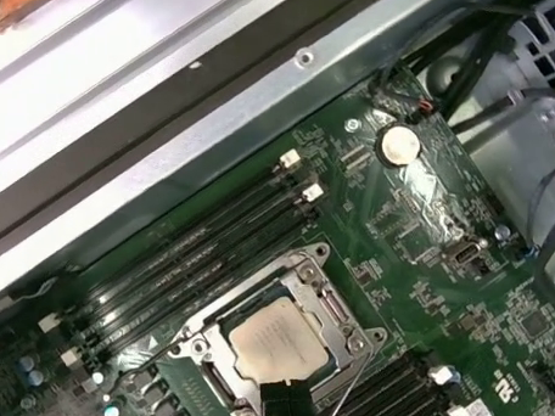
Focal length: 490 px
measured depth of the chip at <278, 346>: 250 mm
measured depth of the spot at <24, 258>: 107 mm
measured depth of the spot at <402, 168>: 265 mm
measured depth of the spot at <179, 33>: 283 mm
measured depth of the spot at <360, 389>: 256 mm
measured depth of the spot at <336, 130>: 263 mm
